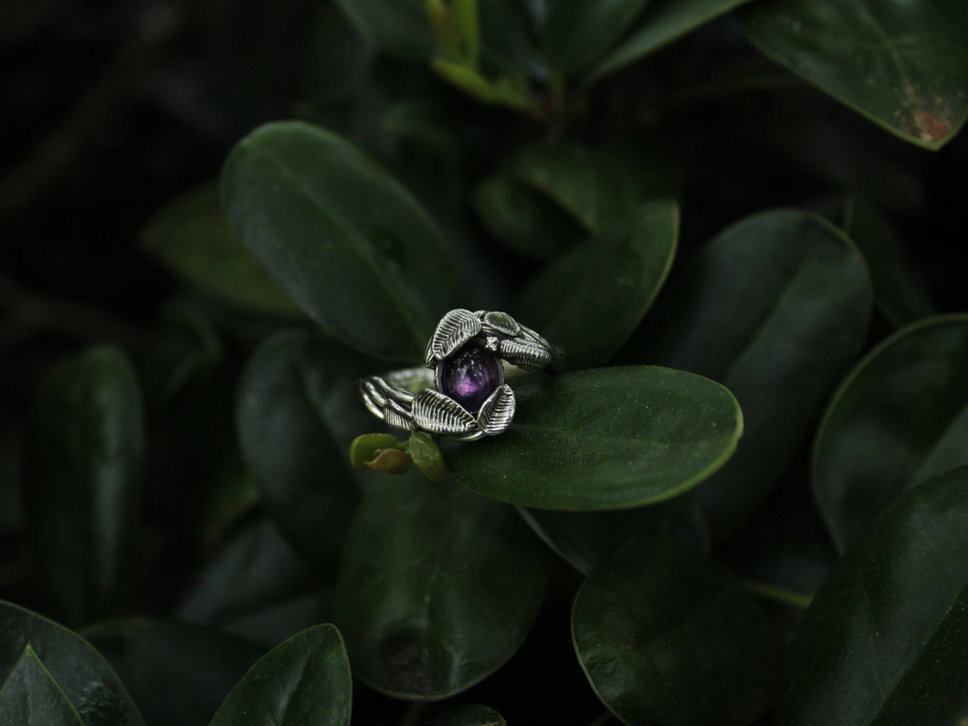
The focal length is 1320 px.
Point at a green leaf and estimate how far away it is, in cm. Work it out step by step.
Position in the image: (762, 341)
Edge pixels: (719, 538), (791, 210)
Apparent size = √((791 - 719)² + (538 - 210)²) = 336 px
Real size ≈ 3.9 cm
Distance from the camera = focal length × real size / apparent size = 1320 × 3.9 / 336 = 15.3 cm
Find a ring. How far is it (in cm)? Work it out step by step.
Position in the image: (460, 377)
Edge pixels: (376, 416), (541, 337)
Apparent size = √((541 - 376)² + (416 - 337)²) = 183 px
Real size ≈ 1.9 cm
Distance from the camera = focal length × real size / apparent size = 1320 × 1.9 / 183 = 13.7 cm
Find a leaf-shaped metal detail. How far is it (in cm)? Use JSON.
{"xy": [441, 415], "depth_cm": 13.3}
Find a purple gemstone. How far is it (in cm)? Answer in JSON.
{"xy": [470, 376], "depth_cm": 14.0}
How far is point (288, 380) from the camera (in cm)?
16.3
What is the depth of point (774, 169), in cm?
20.2
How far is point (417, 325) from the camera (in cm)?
15.5
